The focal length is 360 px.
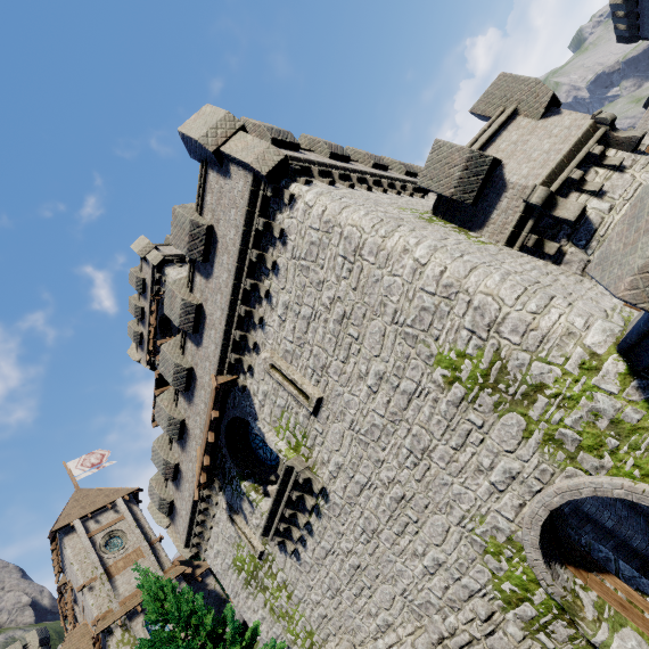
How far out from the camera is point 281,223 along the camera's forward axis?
34.9ft

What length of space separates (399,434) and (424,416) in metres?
0.97

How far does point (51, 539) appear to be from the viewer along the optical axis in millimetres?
29488

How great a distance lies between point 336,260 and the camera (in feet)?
31.4

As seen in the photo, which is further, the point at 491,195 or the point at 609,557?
the point at 491,195

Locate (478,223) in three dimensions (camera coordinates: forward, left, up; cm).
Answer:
(1116, -468, 306)

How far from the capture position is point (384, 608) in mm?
10862

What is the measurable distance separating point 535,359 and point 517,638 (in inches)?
254

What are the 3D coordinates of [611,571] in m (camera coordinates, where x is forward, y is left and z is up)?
(8.10, -6.41, -5.50)

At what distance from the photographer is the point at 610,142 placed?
10.6 meters

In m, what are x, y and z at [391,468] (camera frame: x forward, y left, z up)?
(9.69, -1.77, -3.85)

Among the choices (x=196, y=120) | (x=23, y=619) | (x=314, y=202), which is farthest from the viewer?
(x=23, y=619)

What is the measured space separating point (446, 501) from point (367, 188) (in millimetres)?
9708

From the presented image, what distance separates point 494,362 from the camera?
7.43m

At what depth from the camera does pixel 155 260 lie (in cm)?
2702

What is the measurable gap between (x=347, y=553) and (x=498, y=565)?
4.93m

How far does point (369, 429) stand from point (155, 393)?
22.3 m

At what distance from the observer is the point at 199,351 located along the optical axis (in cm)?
1437

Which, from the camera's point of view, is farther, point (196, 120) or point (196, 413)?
point (196, 413)

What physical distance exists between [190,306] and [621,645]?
46.3 feet

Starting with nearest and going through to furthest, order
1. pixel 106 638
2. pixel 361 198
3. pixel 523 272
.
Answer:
pixel 523 272
pixel 361 198
pixel 106 638

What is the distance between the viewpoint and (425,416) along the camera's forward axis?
8.71 m

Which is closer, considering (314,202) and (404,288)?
(404,288)
